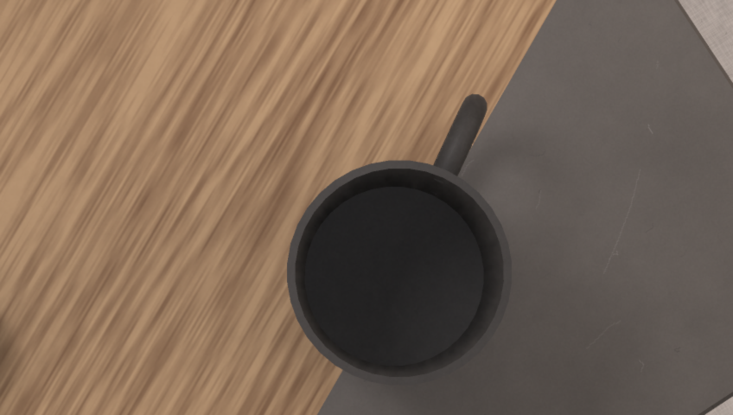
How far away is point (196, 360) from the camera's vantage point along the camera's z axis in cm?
72.3

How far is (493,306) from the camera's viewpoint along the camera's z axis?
0.640 meters

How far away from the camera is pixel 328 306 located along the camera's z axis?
72.0cm

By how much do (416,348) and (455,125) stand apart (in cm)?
12.3

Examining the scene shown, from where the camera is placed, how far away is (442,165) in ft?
2.083

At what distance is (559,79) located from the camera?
73.0 centimetres

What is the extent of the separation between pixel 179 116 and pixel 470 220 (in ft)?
0.445

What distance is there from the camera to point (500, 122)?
0.729 metres

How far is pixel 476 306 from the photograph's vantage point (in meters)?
0.720

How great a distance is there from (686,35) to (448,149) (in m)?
0.154

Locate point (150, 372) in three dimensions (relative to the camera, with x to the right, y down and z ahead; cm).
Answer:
(-9.2, 7.0, 72.2)

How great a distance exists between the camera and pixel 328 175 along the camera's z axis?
72.7 centimetres

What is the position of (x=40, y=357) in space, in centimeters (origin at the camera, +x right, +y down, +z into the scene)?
(-14.0, 6.4, 72.2)

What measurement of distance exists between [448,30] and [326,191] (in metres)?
0.141

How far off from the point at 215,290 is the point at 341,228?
6.0cm

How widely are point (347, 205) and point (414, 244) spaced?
1.31 inches

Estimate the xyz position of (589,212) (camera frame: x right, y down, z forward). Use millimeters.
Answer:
(96, 2, 727)

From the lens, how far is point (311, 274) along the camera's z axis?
2.364 ft
